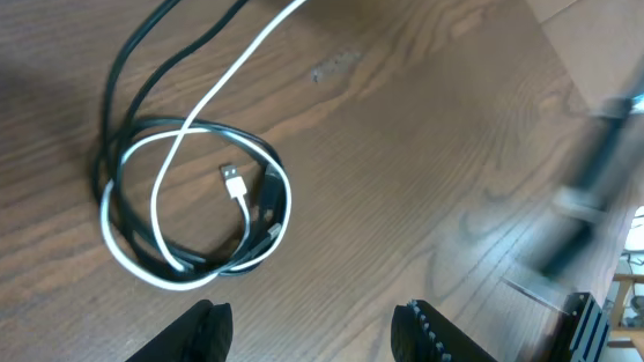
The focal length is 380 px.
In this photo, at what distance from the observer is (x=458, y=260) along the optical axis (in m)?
0.424

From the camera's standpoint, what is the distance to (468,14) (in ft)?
1.906

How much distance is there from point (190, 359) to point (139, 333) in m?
0.204

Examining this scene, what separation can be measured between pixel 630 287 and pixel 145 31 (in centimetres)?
222.1

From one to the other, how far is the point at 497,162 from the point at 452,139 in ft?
0.288

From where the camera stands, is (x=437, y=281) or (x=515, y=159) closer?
(x=437, y=281)

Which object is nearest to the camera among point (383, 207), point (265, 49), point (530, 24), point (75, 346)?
point (75, 346)

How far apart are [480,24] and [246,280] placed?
535mm

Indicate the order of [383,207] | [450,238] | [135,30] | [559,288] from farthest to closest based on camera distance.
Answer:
[559,288] → [450,238] → [383,207] → [135,30]

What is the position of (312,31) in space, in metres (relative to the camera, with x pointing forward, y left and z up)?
(0.401, 0.010, 0.158)

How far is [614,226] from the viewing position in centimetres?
64.8

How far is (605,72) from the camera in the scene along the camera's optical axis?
0.685 meters

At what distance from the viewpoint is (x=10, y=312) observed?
8.37 inches

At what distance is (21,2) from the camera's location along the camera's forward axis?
261 mm

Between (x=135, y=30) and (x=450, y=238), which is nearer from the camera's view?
(x=135, y=30)

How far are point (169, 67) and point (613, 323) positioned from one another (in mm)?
2095

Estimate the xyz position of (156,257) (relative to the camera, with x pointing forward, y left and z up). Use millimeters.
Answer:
(262, 117, -54)

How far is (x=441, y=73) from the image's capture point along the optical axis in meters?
0.501

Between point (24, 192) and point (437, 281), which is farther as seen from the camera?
point (437, 281)

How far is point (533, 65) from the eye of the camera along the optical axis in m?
0.650

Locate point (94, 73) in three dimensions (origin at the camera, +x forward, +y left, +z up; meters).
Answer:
(0.274, 0.169, 0.079)

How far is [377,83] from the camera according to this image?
43.1 cm

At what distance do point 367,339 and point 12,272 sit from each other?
0.269 meters
